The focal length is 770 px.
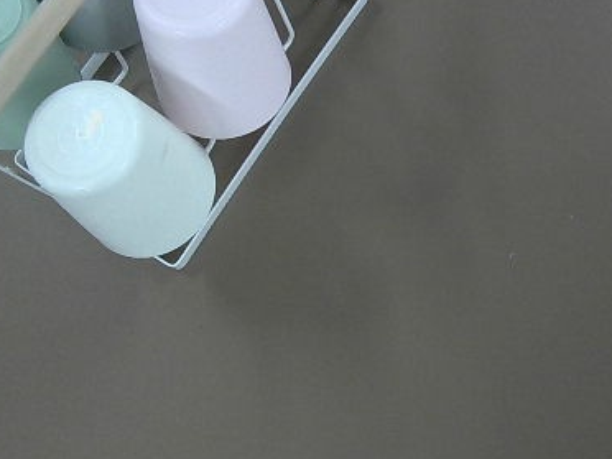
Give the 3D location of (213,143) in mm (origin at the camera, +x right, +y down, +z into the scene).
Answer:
(-60, -56, 507)

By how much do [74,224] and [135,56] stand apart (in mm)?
120

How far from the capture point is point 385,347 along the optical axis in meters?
0.478

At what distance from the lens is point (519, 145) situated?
0.490 meters

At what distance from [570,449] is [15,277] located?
14.35 inches

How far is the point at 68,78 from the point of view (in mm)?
434

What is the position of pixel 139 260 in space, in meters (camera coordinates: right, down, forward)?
(-0.107, 0.020, 0.504)

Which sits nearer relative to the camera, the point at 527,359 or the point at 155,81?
the point at 155,81

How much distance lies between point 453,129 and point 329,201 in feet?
0.310

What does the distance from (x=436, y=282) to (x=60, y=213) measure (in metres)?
0.249

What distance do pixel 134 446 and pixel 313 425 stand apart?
0.111 meters

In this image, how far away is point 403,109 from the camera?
19.80 inches

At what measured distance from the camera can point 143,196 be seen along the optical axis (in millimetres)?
377

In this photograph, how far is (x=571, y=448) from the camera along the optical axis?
1.494 feet

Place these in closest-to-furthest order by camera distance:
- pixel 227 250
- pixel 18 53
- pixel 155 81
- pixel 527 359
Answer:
pixel 18 53 → pixel 155 81 → pixel 527 359 → pixel 227 250

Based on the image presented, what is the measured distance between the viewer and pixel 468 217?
0.486 meters

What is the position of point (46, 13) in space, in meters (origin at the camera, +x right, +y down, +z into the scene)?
(-0.118, -0.098, 0.358)

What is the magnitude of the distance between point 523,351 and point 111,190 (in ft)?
0.872

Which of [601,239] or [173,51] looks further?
[601,239]

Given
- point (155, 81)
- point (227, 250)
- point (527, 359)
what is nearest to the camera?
point (155, 81)

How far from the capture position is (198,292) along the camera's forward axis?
1.630ft

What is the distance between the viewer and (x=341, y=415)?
1.555 feet

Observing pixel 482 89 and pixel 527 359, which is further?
pixel 482 89
